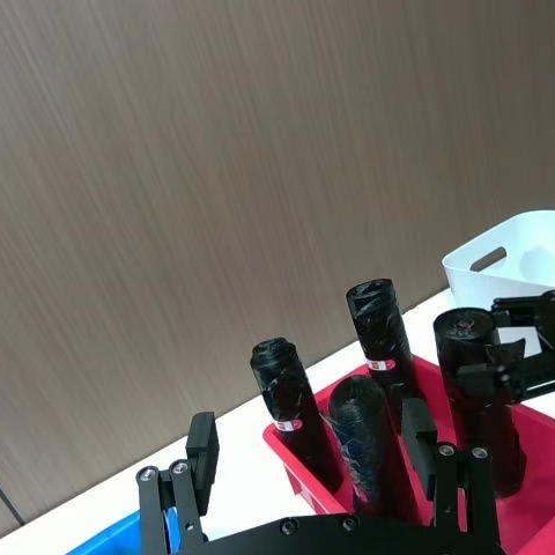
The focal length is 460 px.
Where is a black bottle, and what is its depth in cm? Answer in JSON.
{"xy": [278, 367], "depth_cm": 38.8}
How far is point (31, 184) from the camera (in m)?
0.472
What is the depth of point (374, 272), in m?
0.680
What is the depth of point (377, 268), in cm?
68.2
